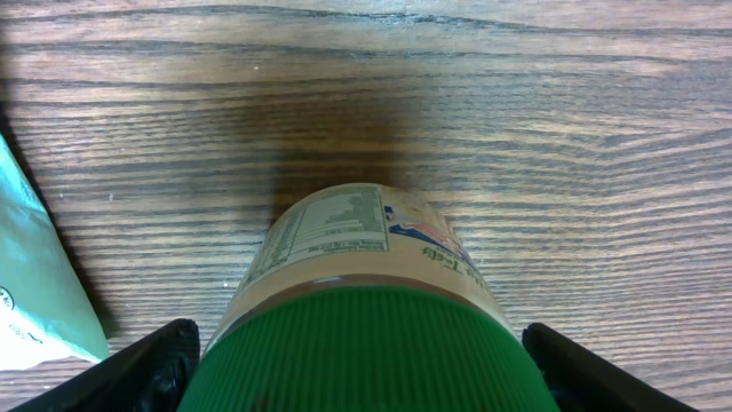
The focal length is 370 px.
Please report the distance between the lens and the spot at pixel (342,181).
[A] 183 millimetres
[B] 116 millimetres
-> B
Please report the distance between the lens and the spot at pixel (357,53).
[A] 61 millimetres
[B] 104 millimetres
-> B
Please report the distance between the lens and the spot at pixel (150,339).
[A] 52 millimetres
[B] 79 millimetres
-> B
